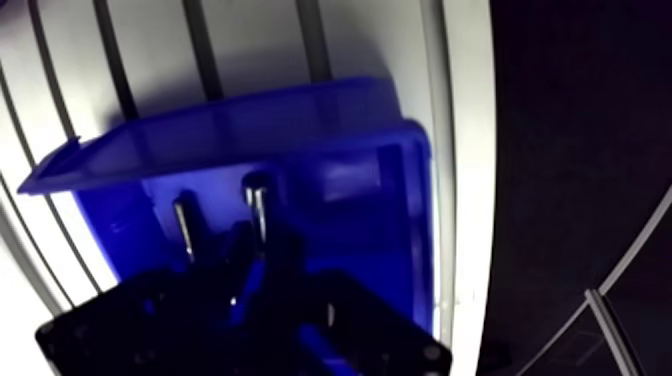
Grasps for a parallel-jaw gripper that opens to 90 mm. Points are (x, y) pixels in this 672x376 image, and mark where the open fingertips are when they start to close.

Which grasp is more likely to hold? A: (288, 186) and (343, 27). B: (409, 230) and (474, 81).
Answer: A

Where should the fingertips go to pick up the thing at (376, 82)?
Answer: [[207, 176], [219, 83]]

